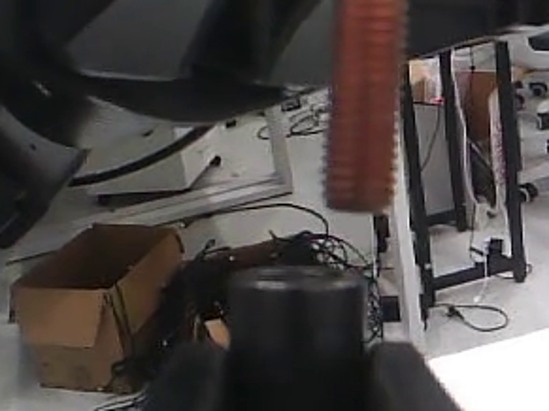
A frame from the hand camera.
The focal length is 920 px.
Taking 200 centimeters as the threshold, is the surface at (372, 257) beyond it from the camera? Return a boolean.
true
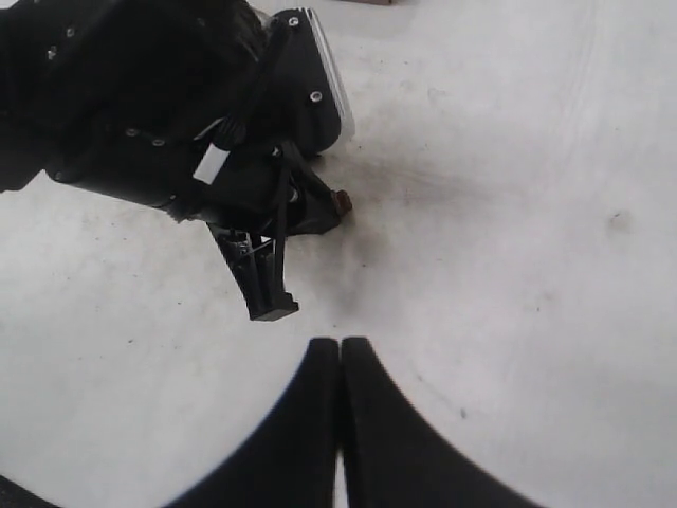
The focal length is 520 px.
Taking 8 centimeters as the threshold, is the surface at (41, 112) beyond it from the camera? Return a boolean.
true
